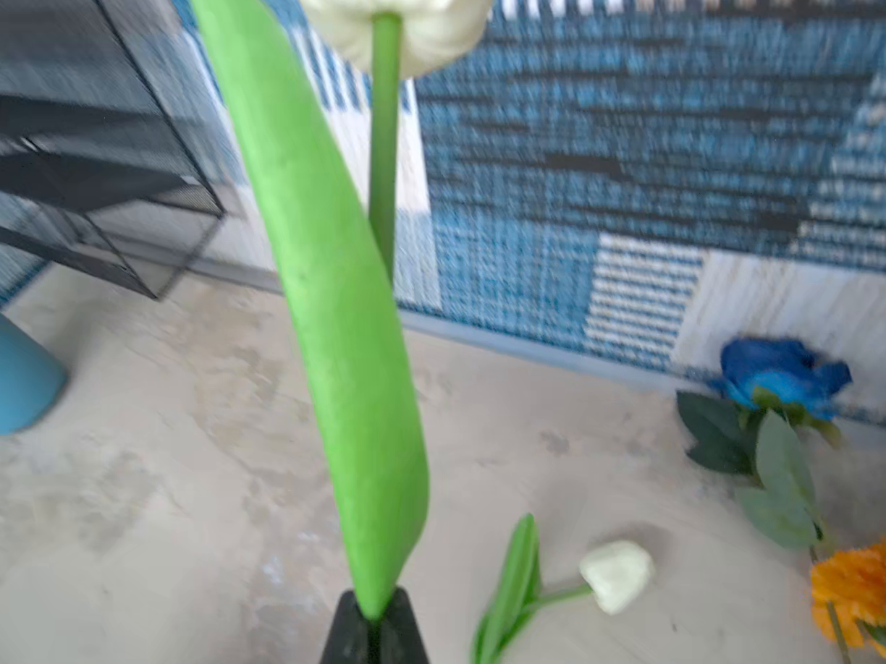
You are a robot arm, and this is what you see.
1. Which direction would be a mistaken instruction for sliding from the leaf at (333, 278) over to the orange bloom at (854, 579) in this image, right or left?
Left.
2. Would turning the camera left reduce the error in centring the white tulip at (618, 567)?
No.
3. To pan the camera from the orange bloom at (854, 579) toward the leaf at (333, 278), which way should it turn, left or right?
Left.
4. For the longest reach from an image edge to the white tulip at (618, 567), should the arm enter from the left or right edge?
Left.
